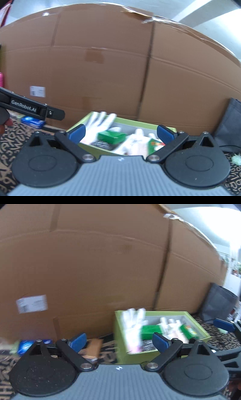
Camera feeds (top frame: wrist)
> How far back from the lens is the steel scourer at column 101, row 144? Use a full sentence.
Seen from the camera, the steel scourer at column 101, row 144 lies at a depth of 260 millimeters.
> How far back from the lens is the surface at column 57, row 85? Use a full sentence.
Seen from the camera, the surface at column 57, row 85 lies at a depth of 321 millimeters.
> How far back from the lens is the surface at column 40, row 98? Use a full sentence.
Seen from the camera, the surface at column 40, row 98 lies at a depth of 327 millimeters.
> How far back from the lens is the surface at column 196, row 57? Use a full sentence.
Seen from the camera, the surface at column 196, row 57 lies at a depth of 306 millimeters.
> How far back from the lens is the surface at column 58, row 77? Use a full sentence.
Seen from the camera, the surface at column 58, row 77 lies at a depth of 315 millimeters.
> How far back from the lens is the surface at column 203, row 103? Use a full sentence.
Seen from the camera, the surface at column 203, row 103 lies at a depth of 350 millimeters.
